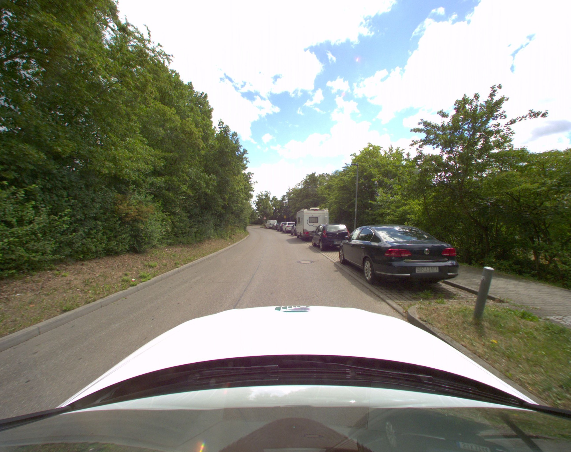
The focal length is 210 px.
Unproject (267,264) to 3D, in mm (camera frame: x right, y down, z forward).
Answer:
(-860, 1525, 8336)

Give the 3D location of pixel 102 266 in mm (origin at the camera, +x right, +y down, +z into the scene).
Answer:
(-4943, 1101, 5647)

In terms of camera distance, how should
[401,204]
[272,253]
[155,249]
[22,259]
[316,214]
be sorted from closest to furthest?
1. [22,259]
2. [155,249]
3. [272,253]
4. [401,204]
5. [316,214]

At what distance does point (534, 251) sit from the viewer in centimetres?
688

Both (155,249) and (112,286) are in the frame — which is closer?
(112,286)

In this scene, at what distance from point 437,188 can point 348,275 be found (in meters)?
6.19

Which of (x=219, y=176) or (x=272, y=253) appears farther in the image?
(x=219, y=176)

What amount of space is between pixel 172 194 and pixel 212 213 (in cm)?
607

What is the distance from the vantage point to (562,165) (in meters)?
5.82

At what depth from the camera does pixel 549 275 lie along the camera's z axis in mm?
6538

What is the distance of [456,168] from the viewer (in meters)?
8.78

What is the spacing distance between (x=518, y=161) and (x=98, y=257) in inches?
516

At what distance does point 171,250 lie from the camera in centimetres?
940

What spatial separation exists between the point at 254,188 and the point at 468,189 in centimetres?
2165

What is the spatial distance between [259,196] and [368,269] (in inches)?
2836

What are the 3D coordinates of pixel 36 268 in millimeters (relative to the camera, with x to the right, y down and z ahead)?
(-5398, 910, 4564)

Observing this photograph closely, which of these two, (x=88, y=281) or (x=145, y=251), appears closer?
(x=88, y=281)

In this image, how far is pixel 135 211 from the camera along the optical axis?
691 cm

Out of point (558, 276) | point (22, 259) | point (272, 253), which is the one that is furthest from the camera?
point (272, 253)

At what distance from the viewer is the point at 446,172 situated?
8241 mm

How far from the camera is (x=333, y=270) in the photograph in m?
7.06

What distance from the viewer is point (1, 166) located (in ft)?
12.4

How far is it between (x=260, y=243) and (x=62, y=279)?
13.7 meters
